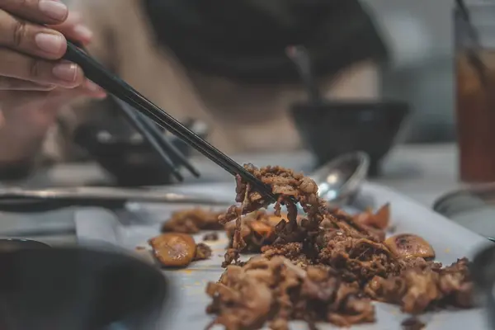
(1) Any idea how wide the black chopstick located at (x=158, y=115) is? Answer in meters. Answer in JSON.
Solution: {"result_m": 0.008}
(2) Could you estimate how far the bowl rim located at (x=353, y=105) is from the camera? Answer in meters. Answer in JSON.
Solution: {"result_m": 0.822}
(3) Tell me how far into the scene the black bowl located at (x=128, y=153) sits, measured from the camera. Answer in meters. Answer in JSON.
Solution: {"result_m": 0.766}
